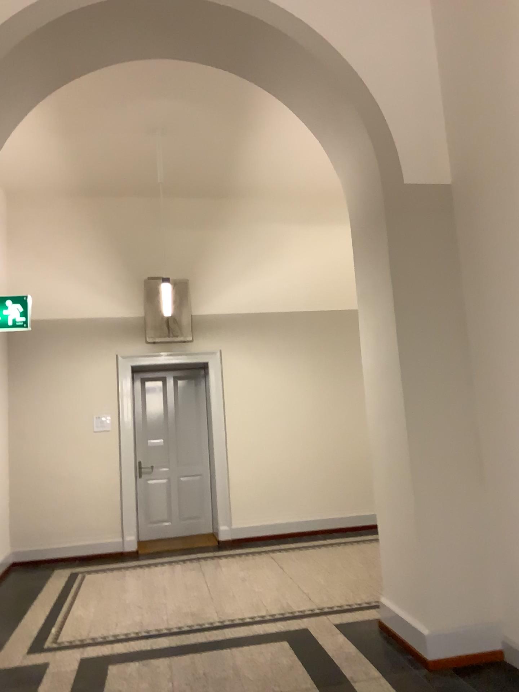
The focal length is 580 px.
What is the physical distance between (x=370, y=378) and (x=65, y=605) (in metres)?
3.26

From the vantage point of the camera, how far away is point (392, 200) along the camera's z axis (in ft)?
12.5

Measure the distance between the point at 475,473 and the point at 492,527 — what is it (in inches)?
13.3

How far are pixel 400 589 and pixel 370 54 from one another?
3.63m

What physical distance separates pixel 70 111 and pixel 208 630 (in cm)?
430

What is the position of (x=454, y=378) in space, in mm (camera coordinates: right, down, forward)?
(1245, 221, 3721)

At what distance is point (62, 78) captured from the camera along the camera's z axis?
400 centimetres

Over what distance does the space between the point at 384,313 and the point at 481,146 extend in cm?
118

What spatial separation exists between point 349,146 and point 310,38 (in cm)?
75

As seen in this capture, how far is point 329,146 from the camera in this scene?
14.3ft

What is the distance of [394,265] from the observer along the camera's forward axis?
378cm

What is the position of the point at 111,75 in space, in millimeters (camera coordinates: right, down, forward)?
(-1230, -2204, 4754)

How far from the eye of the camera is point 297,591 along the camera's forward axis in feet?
16.3

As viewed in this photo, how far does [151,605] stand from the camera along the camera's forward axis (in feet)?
16.0

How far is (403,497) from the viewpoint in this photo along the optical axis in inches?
151

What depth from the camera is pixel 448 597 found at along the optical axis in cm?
352

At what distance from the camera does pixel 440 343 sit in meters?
3.73

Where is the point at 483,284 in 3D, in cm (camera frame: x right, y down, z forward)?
(139, -37, 360)
